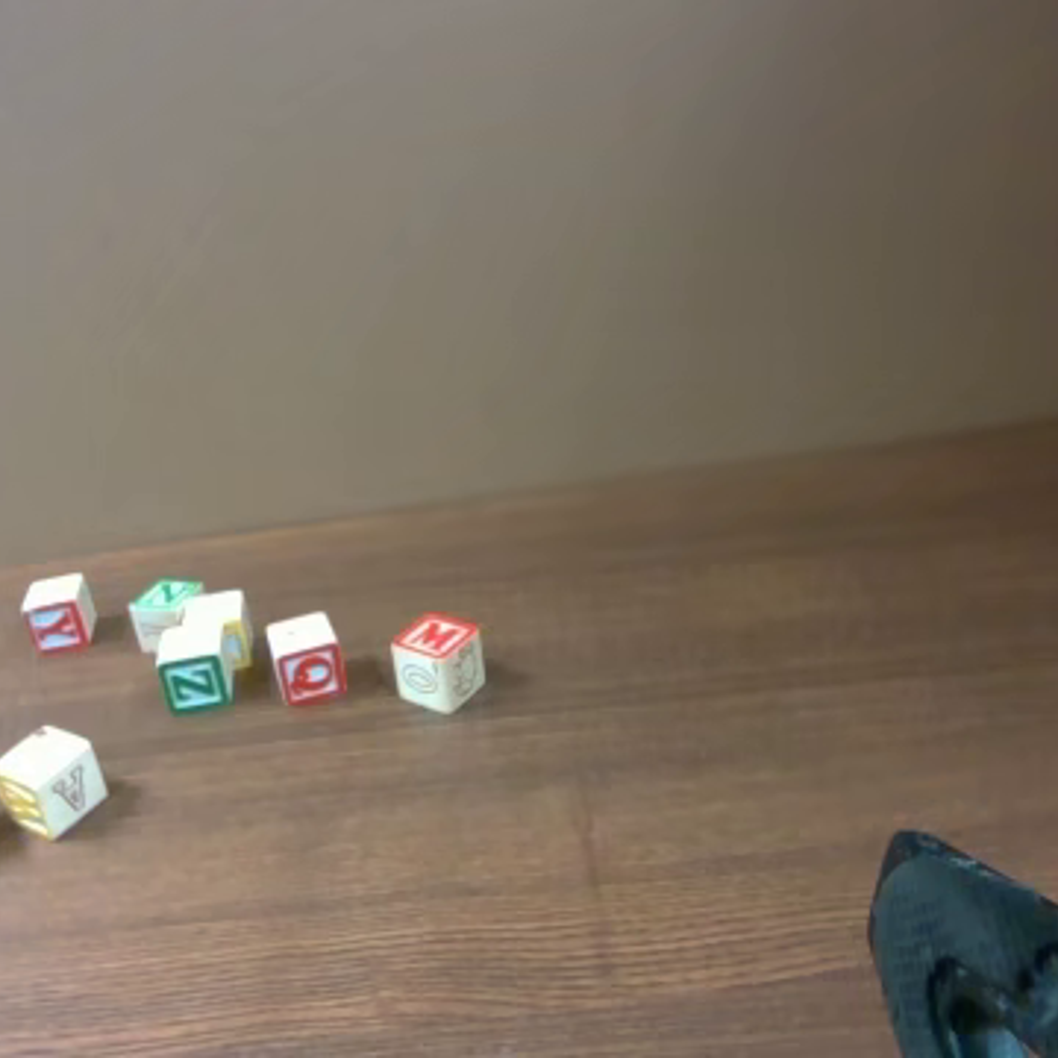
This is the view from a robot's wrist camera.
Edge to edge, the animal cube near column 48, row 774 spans 41mm.
